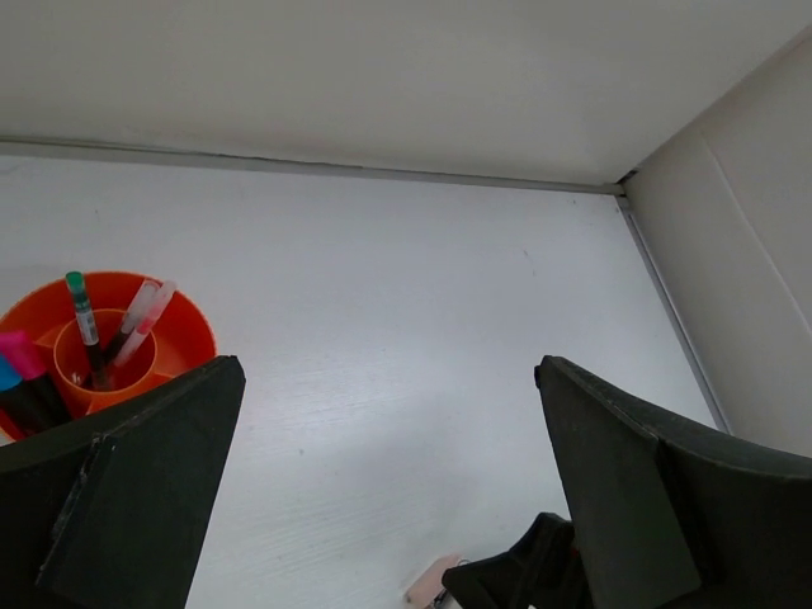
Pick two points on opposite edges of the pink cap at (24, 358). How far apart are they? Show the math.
Real span: about 3.3 cm
Edge pixels: (6, 333), (36, 375)
Apparent span = sqrt((36 - 6)^2 + (375 - 333)^2) = 52 px
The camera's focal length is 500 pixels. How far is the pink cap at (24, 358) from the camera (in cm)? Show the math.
Distance = focal length * real span / apparent span = 500 * 3.3 / 52 = 31.7 cm
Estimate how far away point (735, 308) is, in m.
0.794
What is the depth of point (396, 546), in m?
0.485
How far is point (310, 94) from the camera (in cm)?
54.1
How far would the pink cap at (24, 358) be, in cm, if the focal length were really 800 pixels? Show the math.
Distance = focal length * real span / apparent span = 800 * 3.3 / 52 = 50.8 cm
